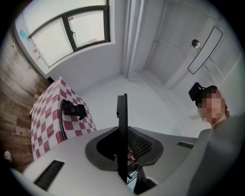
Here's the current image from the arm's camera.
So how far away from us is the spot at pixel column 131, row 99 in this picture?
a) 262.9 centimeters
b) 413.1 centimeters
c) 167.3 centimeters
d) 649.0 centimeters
c)
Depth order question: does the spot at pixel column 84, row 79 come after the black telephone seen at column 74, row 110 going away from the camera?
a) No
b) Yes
b)
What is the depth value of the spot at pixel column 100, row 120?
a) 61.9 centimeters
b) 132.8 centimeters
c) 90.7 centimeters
b)
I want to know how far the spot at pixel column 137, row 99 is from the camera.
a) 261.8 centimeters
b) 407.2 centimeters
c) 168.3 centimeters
c)
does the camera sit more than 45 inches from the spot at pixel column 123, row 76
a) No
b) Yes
b)
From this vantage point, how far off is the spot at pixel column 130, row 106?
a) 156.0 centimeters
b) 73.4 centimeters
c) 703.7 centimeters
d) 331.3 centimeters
a)
